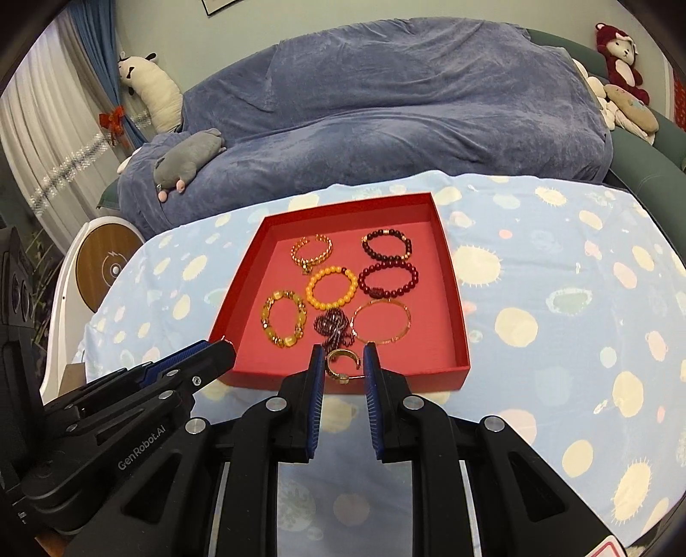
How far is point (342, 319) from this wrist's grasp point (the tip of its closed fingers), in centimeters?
14.3

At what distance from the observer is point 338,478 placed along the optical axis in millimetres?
177

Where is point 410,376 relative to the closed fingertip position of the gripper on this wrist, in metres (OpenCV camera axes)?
(0.046, 0.027, 0.049)

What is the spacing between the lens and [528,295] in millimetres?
237

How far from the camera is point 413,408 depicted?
0.075 metres

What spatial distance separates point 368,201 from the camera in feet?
1.109

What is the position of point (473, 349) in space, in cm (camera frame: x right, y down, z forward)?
(11.9, 5.7, 22.0)

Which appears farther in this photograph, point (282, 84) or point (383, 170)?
point (282, 84)

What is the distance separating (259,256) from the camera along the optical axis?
13.77 inches

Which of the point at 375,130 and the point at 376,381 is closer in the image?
the point at 376,381

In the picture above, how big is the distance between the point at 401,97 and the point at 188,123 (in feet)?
4.204

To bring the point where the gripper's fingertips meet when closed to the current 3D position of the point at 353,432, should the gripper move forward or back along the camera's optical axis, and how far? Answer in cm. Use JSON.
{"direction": "forward", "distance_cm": 7.2}

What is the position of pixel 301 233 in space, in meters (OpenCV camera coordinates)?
(-0.065, -0.082, 0.387)

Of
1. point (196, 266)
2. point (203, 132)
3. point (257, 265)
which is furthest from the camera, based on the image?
point (203, 132)

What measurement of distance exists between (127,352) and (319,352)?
0.431m

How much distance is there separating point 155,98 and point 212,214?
1.232m

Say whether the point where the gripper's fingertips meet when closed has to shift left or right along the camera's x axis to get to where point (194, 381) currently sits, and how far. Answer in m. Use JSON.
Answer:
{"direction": "left", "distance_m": 0.074}

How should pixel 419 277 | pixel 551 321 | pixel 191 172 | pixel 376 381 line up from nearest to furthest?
pixel 376 381, pixel 551 321, pixel 419 277, pixel 191 172

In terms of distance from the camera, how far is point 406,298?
0.277 meters

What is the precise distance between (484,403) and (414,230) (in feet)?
0.776

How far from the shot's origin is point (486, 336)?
0.225 meters

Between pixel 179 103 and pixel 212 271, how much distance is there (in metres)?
1.649

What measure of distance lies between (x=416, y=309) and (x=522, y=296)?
12.0 centimetres

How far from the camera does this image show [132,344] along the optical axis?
342 millimetres

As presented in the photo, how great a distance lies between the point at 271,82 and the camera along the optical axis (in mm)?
1018

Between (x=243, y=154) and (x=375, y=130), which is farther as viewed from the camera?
(x=243, y=154)

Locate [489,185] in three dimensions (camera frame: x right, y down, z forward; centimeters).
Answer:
(24.5, -17.4, 37.6)
